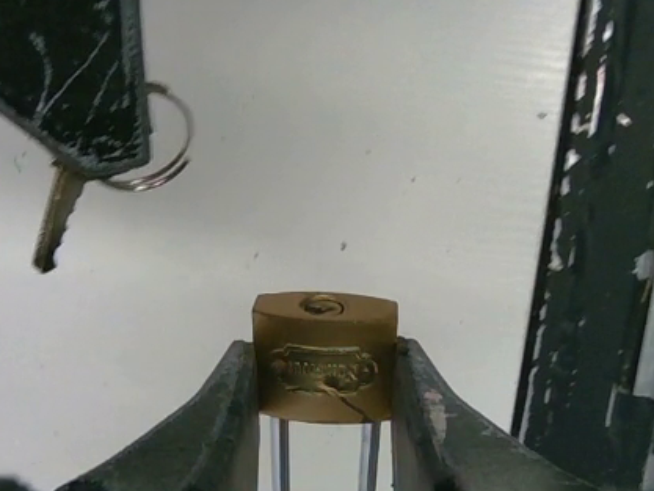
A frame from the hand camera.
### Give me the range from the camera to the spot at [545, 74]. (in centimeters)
32.1 centimeters

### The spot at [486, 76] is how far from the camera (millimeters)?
329 millimeters

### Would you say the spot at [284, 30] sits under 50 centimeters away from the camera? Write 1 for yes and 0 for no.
1

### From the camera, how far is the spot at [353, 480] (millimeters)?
366 millimeters

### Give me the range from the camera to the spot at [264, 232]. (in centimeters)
36.9 centimeters

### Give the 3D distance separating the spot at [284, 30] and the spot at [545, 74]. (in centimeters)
13.4 centimeters

